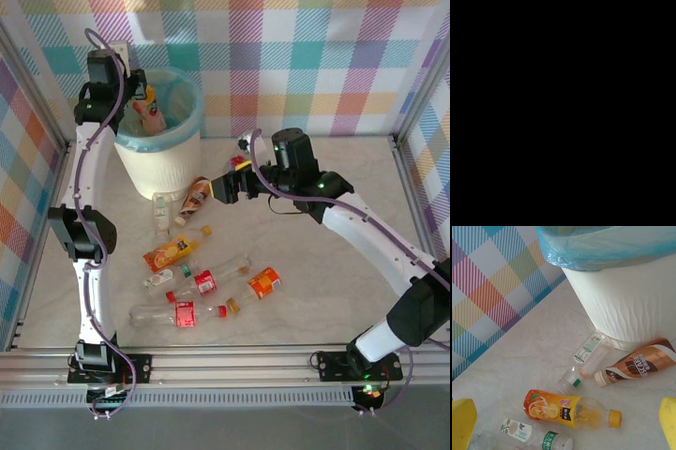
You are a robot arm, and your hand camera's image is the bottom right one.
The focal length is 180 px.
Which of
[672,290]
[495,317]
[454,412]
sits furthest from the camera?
[495,317]

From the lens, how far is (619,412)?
0.329 metres

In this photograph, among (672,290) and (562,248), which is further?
(672,290)

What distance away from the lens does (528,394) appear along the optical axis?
1.332 ft

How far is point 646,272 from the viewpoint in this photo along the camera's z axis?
23.0 cm

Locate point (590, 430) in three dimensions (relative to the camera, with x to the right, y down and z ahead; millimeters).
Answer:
(54, 186, 367)

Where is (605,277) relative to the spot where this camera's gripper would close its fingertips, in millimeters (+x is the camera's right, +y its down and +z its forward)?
(53, -115, 149)

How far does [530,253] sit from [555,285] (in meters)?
0.172

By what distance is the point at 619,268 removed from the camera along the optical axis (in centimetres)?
22.4

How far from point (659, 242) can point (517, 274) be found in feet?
1.804

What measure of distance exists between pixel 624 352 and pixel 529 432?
269 mm

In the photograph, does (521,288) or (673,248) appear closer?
(673,248)

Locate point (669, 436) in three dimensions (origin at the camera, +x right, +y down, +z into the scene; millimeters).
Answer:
(50, 47, 86)

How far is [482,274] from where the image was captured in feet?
1.934

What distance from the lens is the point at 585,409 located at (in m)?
0.354

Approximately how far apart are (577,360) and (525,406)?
0.151 metres

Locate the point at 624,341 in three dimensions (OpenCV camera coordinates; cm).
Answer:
(12.7, 0.7, 38.8)

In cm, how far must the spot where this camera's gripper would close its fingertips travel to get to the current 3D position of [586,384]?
34.7

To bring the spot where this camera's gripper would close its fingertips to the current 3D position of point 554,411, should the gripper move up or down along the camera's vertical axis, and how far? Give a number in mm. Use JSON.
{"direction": "down", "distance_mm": 109}

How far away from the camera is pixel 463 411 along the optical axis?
8.3cm

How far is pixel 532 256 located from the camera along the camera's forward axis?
0.661 m

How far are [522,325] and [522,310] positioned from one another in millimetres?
115

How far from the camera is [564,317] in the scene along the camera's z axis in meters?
0.590

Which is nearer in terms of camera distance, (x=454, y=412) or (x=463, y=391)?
(x=454, y=412)

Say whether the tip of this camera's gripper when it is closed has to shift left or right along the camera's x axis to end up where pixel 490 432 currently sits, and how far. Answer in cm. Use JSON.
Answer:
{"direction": "left", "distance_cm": 18.6}

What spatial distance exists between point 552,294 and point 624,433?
513 mm

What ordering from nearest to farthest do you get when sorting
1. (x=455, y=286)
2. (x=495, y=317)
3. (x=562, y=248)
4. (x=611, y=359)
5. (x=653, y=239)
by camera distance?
(x=653, y=239), (x=562, y=248), (x=611, y=359), (x=455, y=286), (x=495, y=317)
